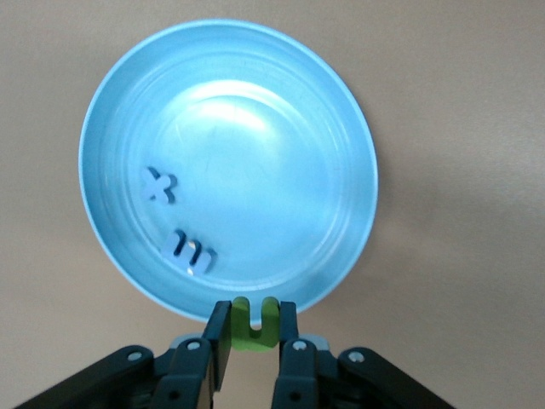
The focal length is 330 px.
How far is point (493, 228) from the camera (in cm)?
21.9
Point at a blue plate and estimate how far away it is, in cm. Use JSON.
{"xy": [227, 161], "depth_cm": 23.1}
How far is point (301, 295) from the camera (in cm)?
22.9
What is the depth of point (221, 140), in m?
0.228
